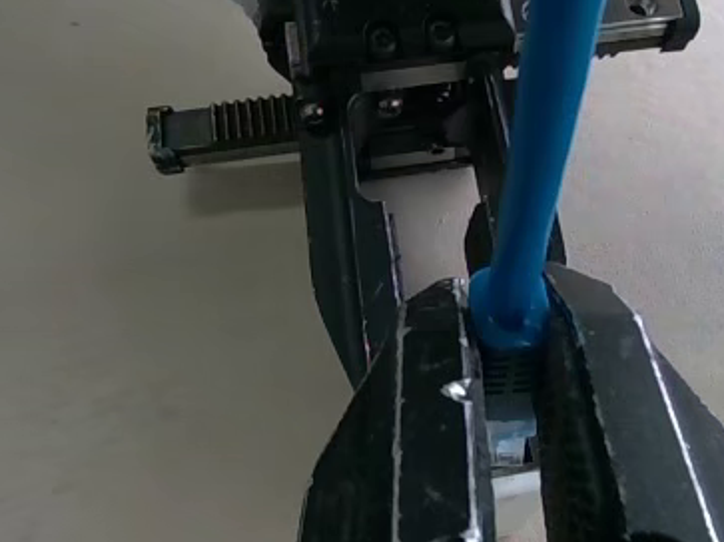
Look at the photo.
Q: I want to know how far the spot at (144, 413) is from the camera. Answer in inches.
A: 6.0 inches
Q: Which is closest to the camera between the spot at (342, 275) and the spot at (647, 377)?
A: the spot at (647, 377)
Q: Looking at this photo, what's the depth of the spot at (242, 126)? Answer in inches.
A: 6.5 inches
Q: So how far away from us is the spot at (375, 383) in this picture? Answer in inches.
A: 2.9 inches
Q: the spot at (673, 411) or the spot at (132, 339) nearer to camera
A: the spot at (673, 411)
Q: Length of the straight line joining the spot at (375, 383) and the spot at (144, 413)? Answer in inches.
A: 3.6 inches
